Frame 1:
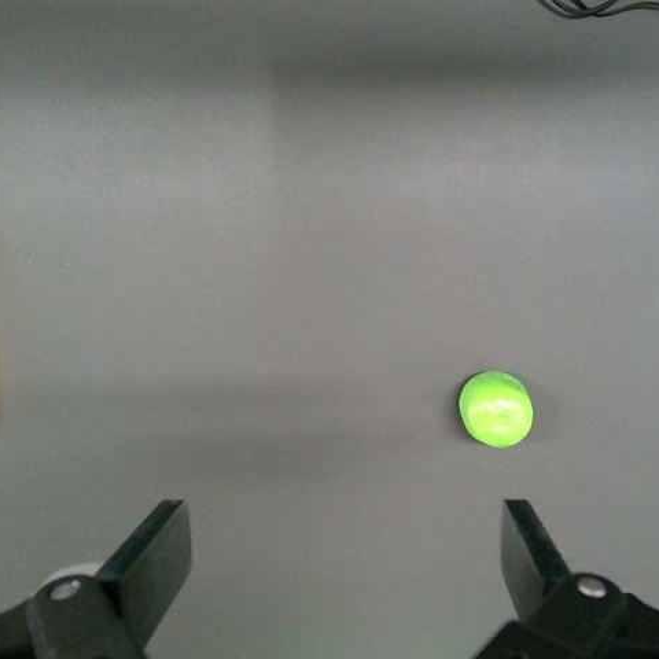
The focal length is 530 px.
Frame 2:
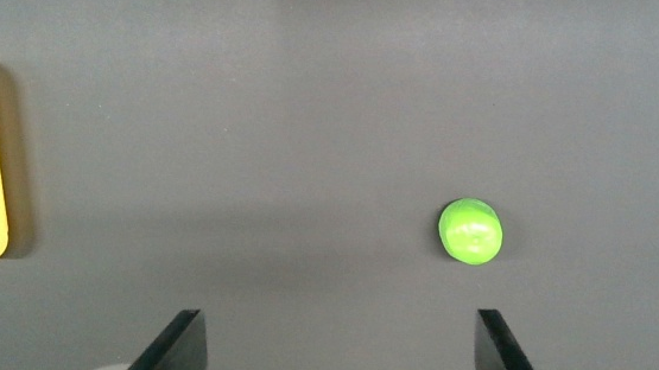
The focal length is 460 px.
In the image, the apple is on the right.
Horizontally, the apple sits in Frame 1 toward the right.
